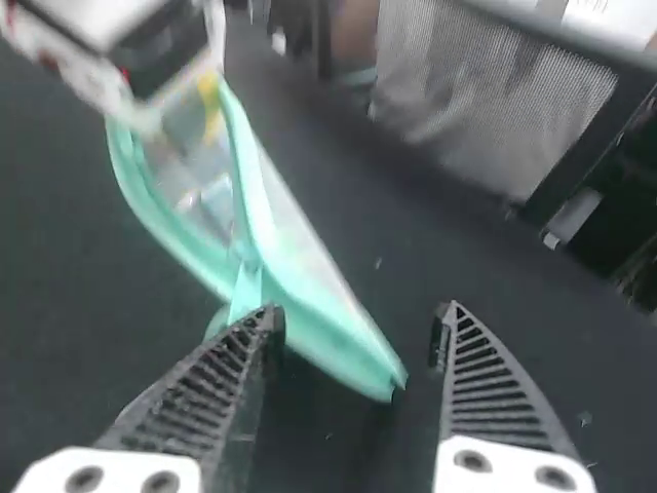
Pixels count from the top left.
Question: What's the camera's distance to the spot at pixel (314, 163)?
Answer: 45.2 centimeters

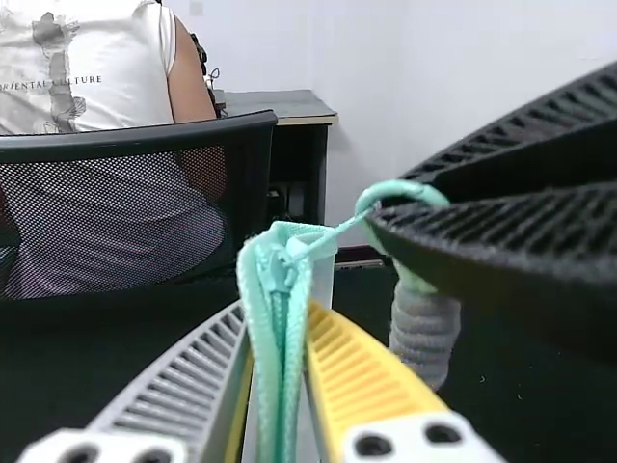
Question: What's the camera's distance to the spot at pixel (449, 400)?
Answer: 33.2 centimeters

